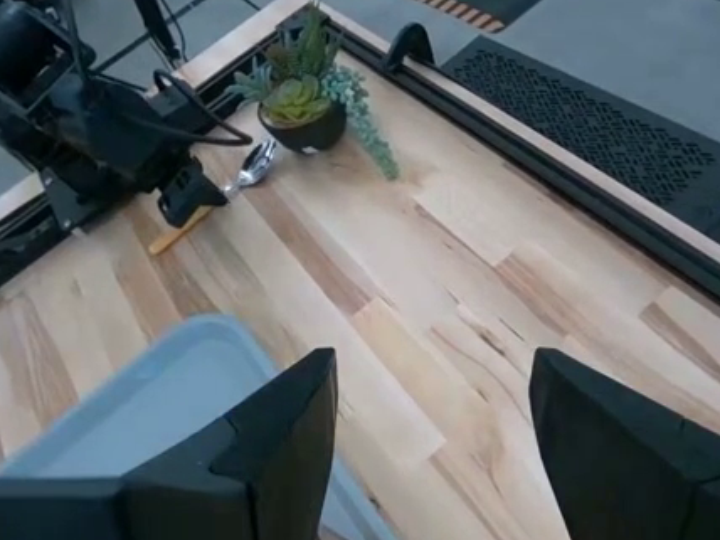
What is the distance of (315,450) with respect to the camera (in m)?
0.086

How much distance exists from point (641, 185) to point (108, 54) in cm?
253.1

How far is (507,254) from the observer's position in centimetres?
49.7

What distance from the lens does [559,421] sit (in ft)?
0.292

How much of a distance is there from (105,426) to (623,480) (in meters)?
0.560

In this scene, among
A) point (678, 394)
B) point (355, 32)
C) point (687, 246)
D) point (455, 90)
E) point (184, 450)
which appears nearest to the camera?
point (184, 450)

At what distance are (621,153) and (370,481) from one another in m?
0.672

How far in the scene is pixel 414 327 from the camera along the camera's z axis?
0.488 m

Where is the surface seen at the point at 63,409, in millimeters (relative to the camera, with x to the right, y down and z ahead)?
(-305, 144, 567)

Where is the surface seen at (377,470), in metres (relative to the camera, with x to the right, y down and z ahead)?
(0.015, 0.160, 0.431)

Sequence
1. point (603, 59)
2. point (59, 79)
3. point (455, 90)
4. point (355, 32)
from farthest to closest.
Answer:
1. point (603, 59)
2. point (355, 32)
3. point (455, 90)
4. point (59, 79)

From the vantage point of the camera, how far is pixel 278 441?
2.67 inches

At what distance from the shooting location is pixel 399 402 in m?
0.455

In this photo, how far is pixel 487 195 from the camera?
540 millimetres

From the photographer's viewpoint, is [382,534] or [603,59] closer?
[382,534]

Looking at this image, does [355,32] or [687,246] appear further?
[355,32]

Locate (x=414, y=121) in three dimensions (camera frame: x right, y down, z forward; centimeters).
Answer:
(6.4, -17.1, 63.2)

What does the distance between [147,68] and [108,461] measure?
2.282 m

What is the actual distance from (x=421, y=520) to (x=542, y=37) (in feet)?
6.292

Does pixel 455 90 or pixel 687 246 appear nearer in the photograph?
pixel 687 246

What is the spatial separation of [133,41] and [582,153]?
2.367 metres

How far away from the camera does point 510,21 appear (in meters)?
2.029

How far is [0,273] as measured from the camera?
2.336ft
